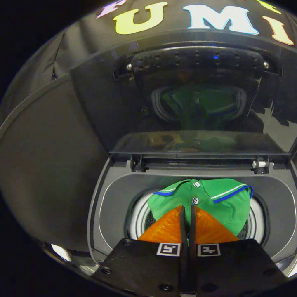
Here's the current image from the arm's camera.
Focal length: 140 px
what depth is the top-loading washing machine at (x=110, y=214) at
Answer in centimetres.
22.7 cm
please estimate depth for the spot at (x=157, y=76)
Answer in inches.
5.3 in
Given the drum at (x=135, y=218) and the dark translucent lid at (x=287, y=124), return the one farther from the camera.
the drum
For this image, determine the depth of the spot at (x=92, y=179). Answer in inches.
10.4 in
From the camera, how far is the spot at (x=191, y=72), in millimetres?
118 mm
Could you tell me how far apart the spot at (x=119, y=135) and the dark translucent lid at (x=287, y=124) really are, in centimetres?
27.2 cm
